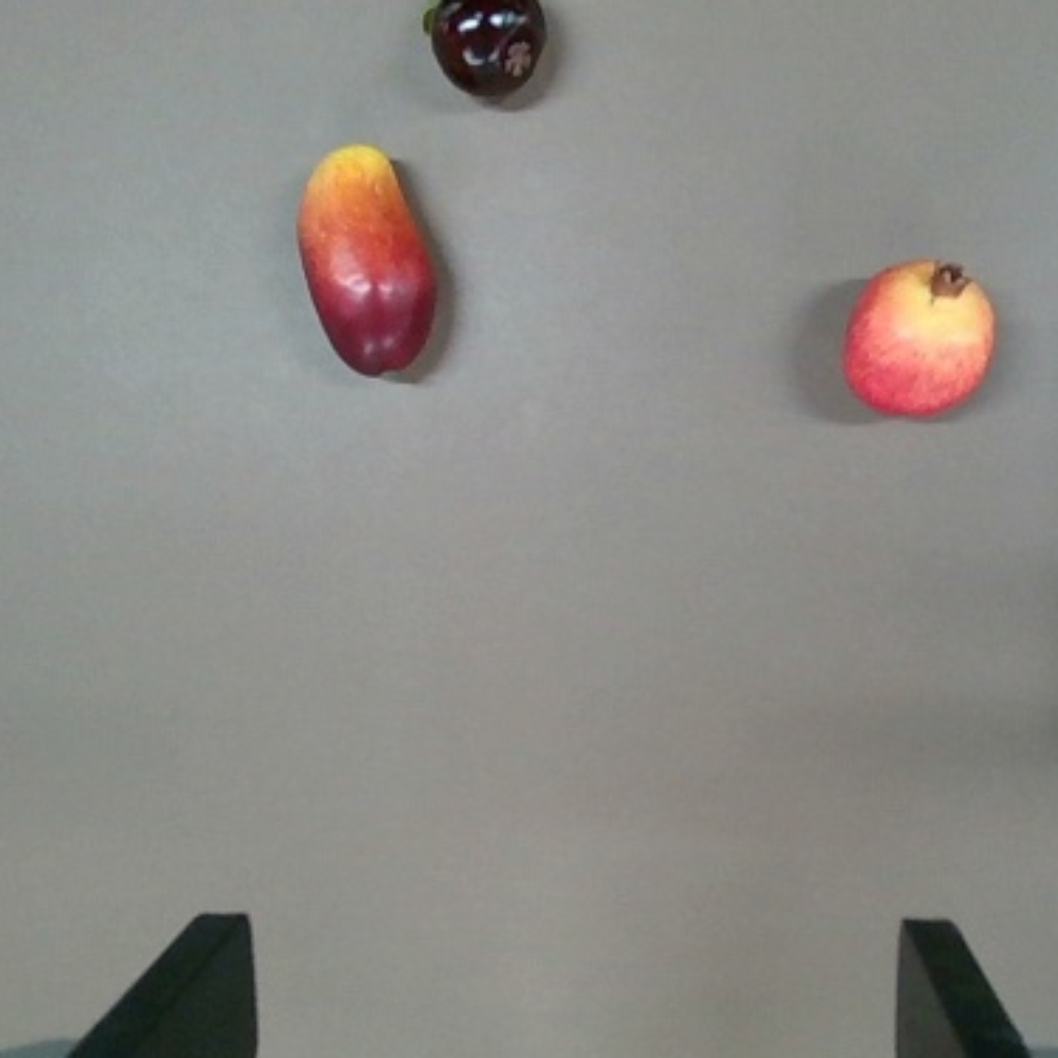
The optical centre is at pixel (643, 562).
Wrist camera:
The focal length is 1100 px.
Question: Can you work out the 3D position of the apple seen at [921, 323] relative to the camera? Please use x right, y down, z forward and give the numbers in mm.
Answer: (137, -118, 538)

